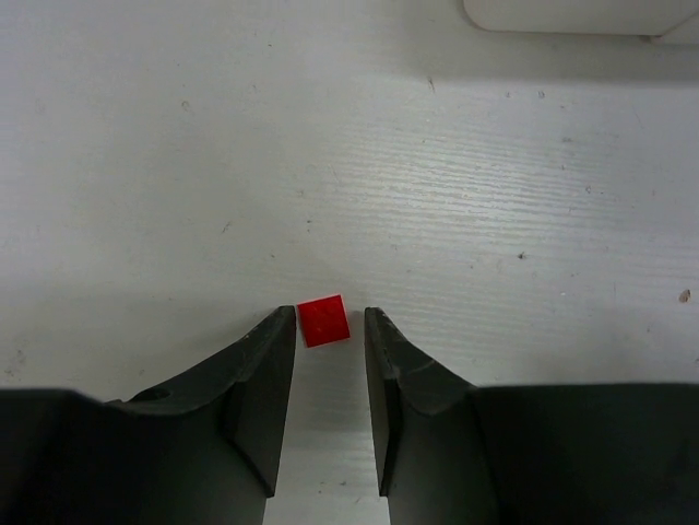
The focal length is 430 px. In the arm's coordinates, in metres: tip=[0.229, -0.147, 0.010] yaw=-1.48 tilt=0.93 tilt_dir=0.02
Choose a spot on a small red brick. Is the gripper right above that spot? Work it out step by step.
Small red brick: pixel (321, 316)
Where the gripper would land: (335, 314)
Offset right in the picture ~ -0.005 m
Offset up in the picture ~ -0.001 m
Picture right, in the arm's axes = (cos(yaw), sin(yaw)) = (cos(-1.48), sin(-1.48)) = (0.091, -0.996)
Picture up, in the arm's axes = (-sin(yaw), cos(yaw)) = (0.996, 0.091)
Move = offset right * picture right + offset up * picture up = -0.005 * (0.091, -0.996) + (-0.001) * (0.996, 0.091) = (-0.001, 0.005) m
Goal = tip + move = (0.229, -0.147) + (-0.001, 0.005) = (0.228, -0.142) m
Distance to move = sqrt((-0.001)**2 + 0.005**2) = 0.005 m
Lined up (within 0.02 m)? 0.005 < 0.02, so yes
